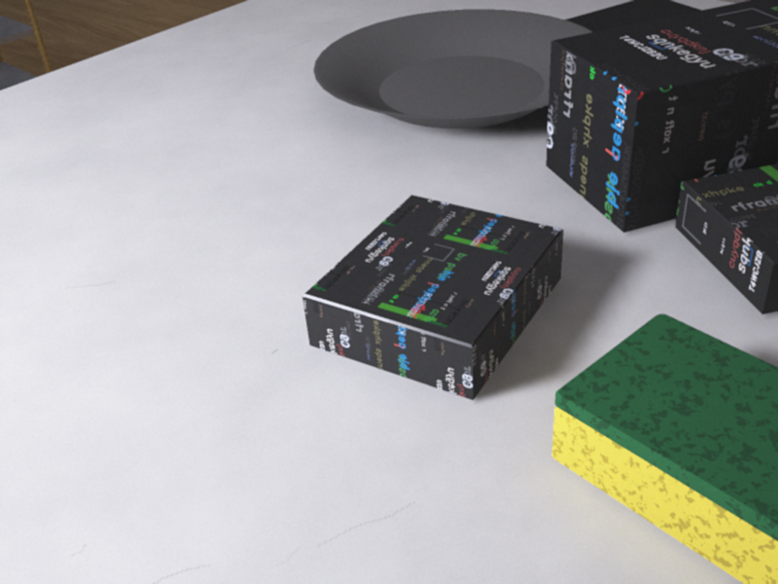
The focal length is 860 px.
I need to know which of the surface at (x=705, y=117) and the box near (x=436, y=293) is farther from the camera.
Answer: surface at (x=705, y=117)
Looking at this photo, what's the depth of the plate near (x=446, y=66)? Measure in centimetres. Digits only.
Answer: 60.1
Please tell me whether the surface at (x=697, y=432) or the surface at (x=750, y=298) is farther from the camera.
Answer: surface at (x=750, y=298)
what depth is the surface at (x=335, y=367) at
Measure in centimetres. Digits only.
Answer: 35.3
What's the distance to the surface at (x=638, y=507) from the camera position? Measure in centimetres. Digits only.
Answer: 27.8
